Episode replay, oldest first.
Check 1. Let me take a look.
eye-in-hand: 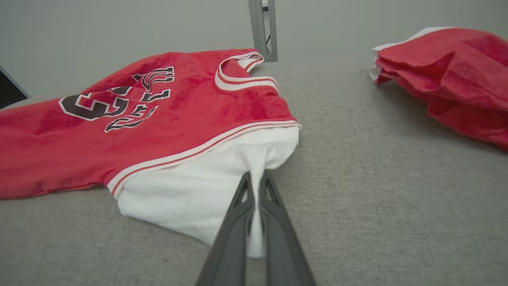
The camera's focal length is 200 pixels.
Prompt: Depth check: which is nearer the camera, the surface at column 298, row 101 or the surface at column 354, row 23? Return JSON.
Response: {"result": "surface at column 298, row 101"}

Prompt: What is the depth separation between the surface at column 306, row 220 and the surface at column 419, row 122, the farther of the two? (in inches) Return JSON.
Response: {"result_in": 1.8}

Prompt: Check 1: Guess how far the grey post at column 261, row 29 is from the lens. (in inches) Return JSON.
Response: {"result_in": 22.0}

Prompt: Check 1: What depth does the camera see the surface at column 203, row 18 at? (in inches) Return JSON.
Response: {"result_in": 21.5}

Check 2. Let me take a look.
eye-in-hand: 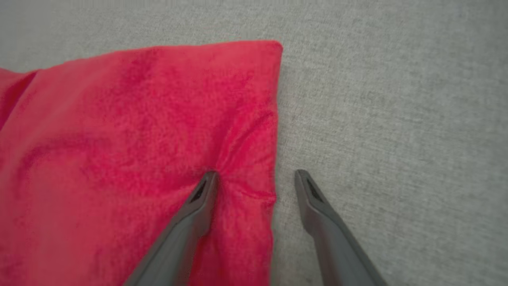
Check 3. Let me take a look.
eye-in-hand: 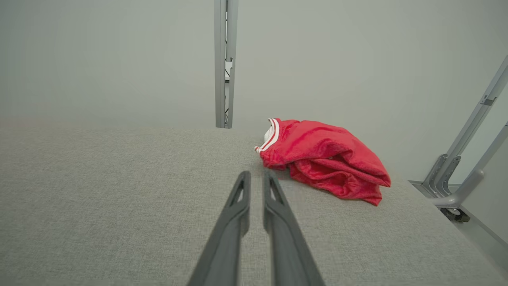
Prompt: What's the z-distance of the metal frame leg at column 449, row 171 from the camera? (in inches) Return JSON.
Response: {"result_in": 33.7}

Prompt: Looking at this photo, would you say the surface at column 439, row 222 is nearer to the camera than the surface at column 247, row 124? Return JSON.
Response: {"result": true}

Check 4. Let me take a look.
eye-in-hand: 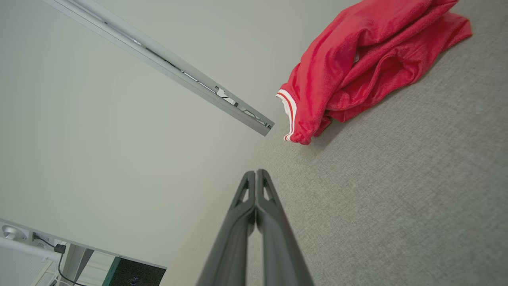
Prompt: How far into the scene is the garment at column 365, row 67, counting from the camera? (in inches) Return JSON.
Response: {"result_in": 7.7}

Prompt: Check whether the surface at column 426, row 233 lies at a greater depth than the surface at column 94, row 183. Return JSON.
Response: {"result": false}

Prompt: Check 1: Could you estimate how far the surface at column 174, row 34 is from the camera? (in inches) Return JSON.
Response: {"result_in": 22.9}

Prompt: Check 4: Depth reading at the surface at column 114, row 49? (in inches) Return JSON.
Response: {"result_in": 23.6}

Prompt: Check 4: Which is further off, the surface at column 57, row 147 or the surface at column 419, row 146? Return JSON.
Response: {"result": "surface at column 57, row 147"}

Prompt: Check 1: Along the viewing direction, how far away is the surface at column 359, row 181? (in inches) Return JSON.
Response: {"result_in": 5.5}

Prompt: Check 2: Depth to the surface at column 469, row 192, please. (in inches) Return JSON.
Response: {"result_in": 3.2}

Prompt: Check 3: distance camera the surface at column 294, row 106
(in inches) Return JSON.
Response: {"result_in": 30.2}

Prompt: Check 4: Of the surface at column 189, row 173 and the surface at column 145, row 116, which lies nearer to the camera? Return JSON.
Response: {"result": "surface at column 145, row 116"}

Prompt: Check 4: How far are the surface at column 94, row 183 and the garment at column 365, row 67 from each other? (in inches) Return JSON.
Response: {"result_in": 39.0}

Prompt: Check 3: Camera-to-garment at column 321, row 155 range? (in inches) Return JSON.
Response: {"result_in": 11.5}

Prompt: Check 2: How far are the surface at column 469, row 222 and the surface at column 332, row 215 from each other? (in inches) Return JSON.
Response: {"result_in": 2.5}

